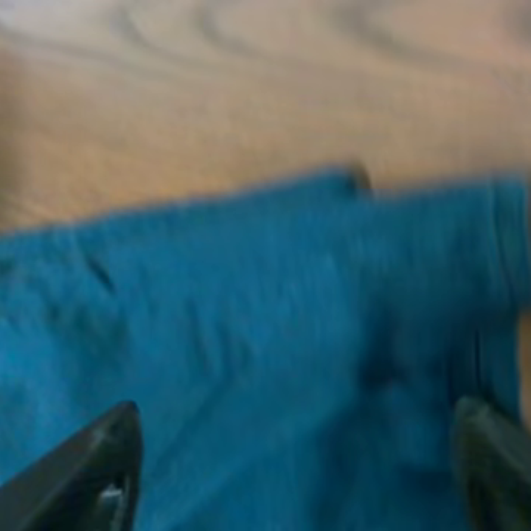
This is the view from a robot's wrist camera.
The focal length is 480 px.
Input: The navy garment seen at 292,311 — depth? Reply in plain English.
Output: Roughly 0.213 meters from the viewpoint.
